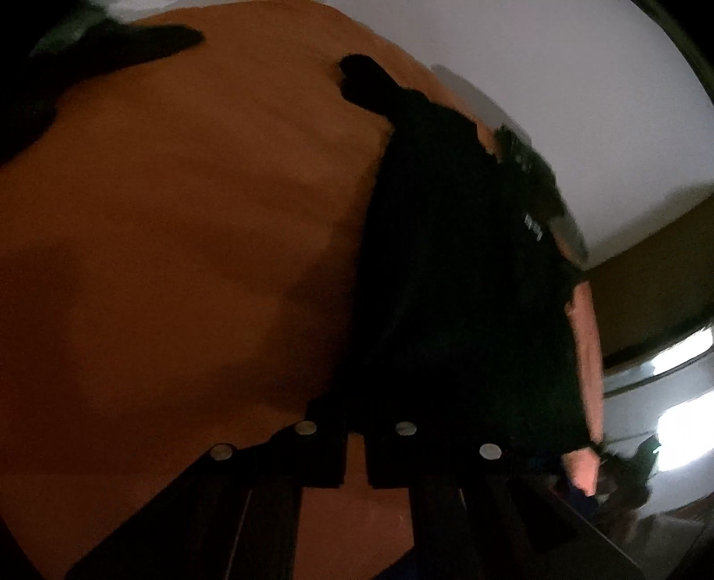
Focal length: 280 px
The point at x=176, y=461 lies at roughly 9.5 cm from the camera.
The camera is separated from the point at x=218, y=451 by 6.5 cm.
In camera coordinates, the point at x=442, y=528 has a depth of 4.4 cm.
